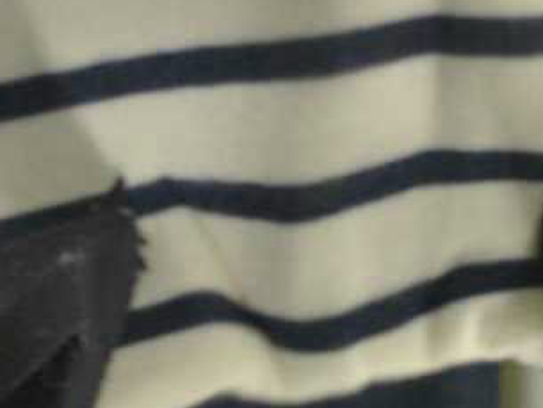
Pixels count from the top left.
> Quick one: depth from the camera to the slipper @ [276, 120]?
15.3 cm, roughly.
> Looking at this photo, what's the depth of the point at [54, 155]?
Roughly 17.6 cm.
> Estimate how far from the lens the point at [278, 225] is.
The point at [278, 225] sits about 15.7 cm away.
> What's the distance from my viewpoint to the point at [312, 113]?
That's 15.1 cm.
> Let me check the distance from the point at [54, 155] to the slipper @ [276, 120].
Roughly 4.1 cm in a straight line.
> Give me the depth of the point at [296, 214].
Around 15.6 cm.
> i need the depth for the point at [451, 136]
The depth is 15.5 cm.
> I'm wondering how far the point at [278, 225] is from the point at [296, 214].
I get 0.3 cm.
